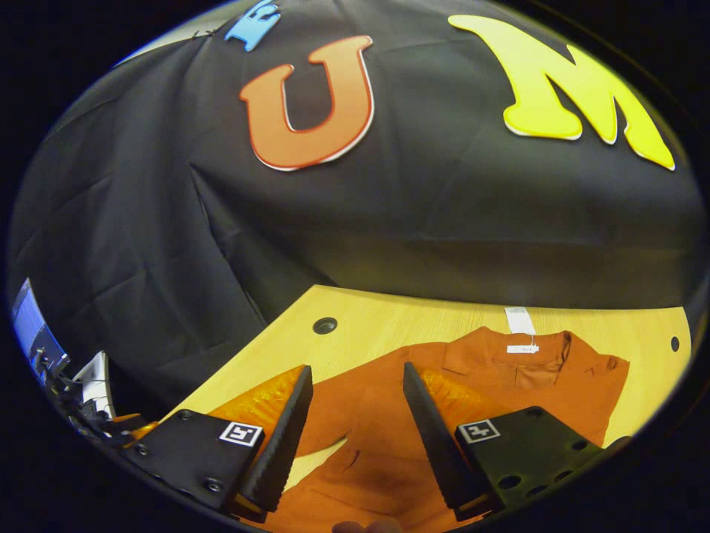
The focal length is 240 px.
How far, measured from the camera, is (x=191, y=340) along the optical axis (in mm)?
580

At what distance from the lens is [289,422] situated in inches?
3.17

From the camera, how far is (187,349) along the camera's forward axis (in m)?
0.571

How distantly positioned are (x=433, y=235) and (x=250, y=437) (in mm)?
377

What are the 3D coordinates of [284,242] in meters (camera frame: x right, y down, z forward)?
(-0.176, -0.068, 0.570)

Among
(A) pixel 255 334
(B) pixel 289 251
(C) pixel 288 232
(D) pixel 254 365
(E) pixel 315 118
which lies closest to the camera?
(E) pixel 315 118

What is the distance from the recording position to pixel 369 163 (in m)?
0.342

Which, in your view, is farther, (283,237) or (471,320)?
(283,237)

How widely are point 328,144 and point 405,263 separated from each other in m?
0.285

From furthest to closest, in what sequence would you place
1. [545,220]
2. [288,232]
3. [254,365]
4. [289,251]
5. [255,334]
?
[255,334], [289,251], [288,232], [254,365], [545,220]

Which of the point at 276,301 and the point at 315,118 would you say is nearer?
the point at 315,118

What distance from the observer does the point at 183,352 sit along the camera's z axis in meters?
0.559

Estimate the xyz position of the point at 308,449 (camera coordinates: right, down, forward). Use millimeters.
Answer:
(-62, 273, 219)

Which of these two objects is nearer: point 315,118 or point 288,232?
point 315,118

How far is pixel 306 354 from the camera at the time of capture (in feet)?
1.386

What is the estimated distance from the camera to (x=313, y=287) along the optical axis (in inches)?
25.49

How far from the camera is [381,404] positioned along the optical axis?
28.4cm

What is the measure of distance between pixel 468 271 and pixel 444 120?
29.0 centimetres

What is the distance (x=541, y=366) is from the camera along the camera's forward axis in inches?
9.80

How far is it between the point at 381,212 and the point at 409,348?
267 mm

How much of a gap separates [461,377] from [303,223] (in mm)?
432

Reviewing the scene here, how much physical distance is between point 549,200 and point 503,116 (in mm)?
146

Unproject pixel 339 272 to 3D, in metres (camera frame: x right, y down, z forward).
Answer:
(-0.036, 0.017, 0.564)
